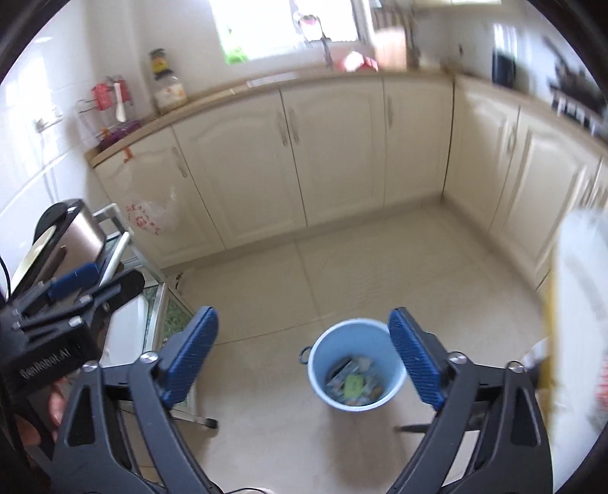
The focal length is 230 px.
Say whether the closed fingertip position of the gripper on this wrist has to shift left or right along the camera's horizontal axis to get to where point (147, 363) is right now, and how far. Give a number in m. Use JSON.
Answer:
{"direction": "left", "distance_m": 0.064}

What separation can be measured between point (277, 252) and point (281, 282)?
19.8 cm

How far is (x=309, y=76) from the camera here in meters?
0.727

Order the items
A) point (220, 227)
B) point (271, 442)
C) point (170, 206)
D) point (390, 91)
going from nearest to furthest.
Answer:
point (271, 442), point (390, 91), point (170, 206), point (220, 227)

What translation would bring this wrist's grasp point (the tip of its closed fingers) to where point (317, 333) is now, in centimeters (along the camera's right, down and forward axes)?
(6.3, 31.0, 75.1)

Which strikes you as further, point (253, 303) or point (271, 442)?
point (253, 303)

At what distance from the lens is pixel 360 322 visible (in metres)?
0.591

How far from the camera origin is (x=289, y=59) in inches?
42.93

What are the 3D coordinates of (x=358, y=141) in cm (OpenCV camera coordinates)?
(25.5, -46.7, 95.9)

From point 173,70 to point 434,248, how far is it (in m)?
1.802

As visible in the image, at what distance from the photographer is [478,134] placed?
0.796 m

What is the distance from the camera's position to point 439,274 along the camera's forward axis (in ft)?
3.139

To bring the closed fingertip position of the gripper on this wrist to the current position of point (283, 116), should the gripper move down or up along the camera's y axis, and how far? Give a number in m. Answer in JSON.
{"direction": "up", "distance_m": 0.540}

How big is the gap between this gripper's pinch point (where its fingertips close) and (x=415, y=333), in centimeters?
6.3

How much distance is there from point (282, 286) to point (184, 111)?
864 mm

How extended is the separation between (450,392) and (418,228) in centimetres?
129.3

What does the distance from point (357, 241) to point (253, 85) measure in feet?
2.923

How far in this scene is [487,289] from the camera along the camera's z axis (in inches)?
32.43

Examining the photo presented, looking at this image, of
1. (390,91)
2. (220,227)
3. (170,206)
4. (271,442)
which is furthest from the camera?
(220,227)

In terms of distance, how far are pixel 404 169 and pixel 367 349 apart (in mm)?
914

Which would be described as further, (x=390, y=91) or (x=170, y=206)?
(x=170, y=206)

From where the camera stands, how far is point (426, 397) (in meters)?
0.070

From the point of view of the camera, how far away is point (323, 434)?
586 mm

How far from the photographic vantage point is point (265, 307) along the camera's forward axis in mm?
1004

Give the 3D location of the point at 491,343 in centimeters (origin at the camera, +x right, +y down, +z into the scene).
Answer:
(76.0, 39.3, 65.1)

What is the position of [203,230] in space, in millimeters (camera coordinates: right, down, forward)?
(-490, -74, 1098)
